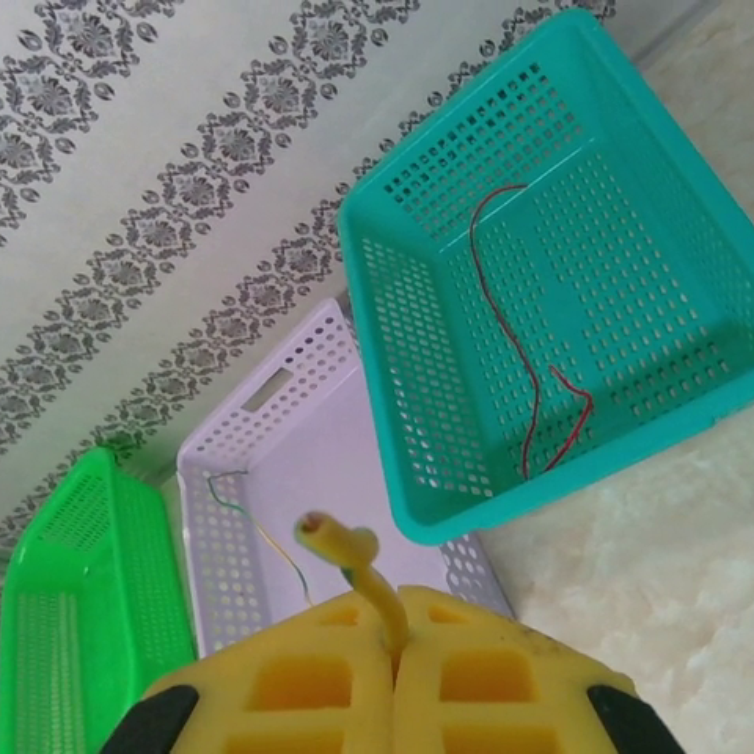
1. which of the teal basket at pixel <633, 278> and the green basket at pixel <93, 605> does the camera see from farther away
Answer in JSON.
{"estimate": "green basket"}
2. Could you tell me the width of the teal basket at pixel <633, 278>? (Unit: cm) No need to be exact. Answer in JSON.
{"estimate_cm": 26}
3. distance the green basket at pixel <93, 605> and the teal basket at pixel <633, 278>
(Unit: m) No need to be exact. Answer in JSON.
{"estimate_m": 0.78}
